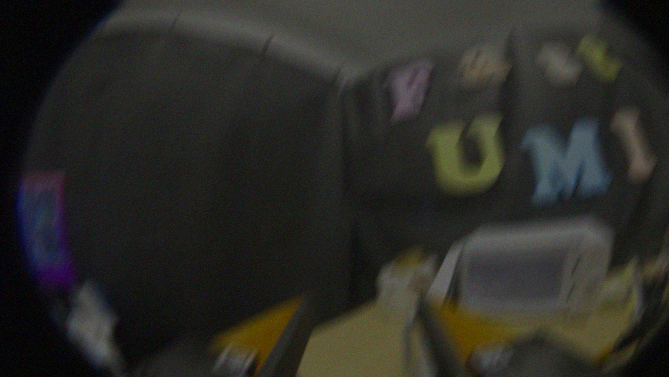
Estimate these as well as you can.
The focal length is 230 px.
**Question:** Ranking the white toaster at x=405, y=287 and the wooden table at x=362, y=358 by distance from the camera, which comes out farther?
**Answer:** white toaster

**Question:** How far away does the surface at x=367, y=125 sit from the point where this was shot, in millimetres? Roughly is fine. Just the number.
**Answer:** 1330

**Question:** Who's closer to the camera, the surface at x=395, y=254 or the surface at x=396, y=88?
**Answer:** surface at x=395, y=254

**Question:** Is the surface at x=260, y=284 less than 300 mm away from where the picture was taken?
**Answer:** No

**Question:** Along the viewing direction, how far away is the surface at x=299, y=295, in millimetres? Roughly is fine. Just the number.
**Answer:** 943

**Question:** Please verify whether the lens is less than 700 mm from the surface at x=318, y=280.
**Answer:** No

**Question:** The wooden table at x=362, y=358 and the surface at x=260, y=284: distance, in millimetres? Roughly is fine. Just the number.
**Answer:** 573

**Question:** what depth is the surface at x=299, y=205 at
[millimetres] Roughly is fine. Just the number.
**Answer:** 1074

